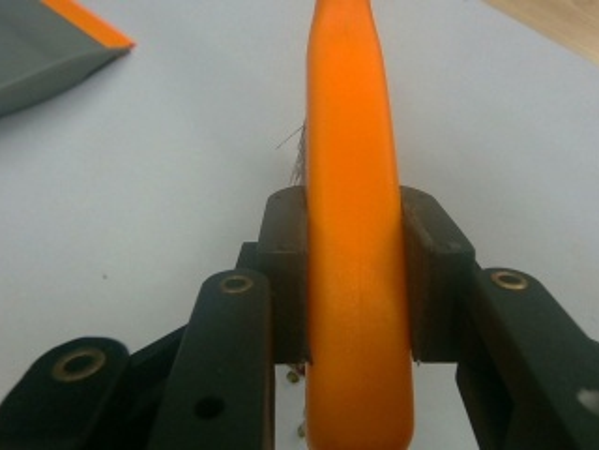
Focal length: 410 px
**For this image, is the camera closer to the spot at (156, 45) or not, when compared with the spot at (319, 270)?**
No.

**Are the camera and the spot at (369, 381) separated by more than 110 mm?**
No.

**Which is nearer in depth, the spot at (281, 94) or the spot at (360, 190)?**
Closer: the spot at (360, 190)

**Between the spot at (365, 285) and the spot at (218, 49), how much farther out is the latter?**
175 mm.

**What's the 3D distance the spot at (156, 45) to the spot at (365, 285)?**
Best guess: 240 mm.

